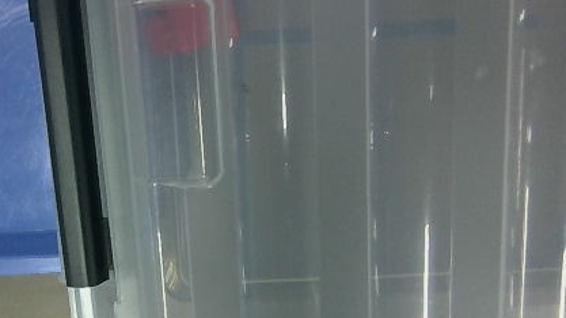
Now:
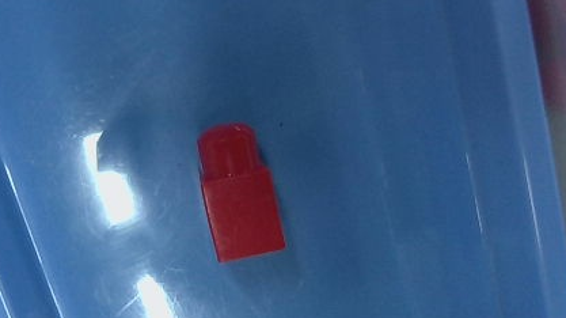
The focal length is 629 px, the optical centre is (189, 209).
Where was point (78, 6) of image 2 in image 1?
out of view
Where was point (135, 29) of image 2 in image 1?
out of view
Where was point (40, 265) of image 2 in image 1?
out of view
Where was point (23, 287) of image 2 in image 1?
out of view
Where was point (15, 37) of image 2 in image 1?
out of view
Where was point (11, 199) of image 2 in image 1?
out of view
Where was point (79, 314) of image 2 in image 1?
out of view
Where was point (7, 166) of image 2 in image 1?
out of view
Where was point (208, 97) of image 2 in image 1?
out of view
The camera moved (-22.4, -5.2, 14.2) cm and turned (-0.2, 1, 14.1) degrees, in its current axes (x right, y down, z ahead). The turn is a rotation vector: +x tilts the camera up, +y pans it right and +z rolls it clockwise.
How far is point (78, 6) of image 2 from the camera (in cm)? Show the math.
In image 1: out of view, so can't triangulate
Estimated depth ≈ 28.2 cm
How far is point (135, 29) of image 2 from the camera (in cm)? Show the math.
In image 1: out of view, so can't triangulate
Estimated depth ≈ 28.5 cm
